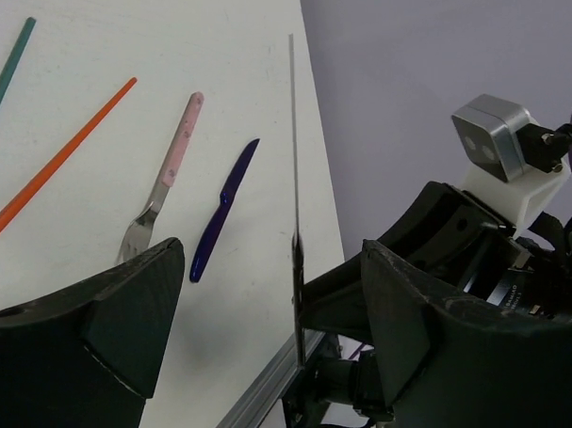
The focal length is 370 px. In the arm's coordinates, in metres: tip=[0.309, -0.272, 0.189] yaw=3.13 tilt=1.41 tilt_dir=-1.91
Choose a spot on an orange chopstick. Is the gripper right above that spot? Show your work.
Orange chopstick: at (13, 207)
Spot straight below the gripper: (22, 272)
Error right in the picture ≈ -0.014 m
Error up in the picture ≈ 0.038 m
Picture right, in the arm's axes = (cos(yaw), sin(yaw)) = (cos(3.13), sin(3.13)) = (-1.000, 0.012)
Picture up, in the arm's axes = (-sin(yaw), cos(yaw)) = (-0.012, -1.000)
Move = error right × picture right + error up × picture up = -0.014 × (-1.000, 0.012) + 0.038 × (-0.012, -1.000) = (0.014, -0.038) m
Target = tip + move = (0.309, -0.272) + (0.014, -0.038) = (0.323, -0.310) m
Distance to move = √(0.014² + (-0.038)²) = 0.040 m
Lined up (within 0.02 m)? 0.040 ≥ 0.02, so no
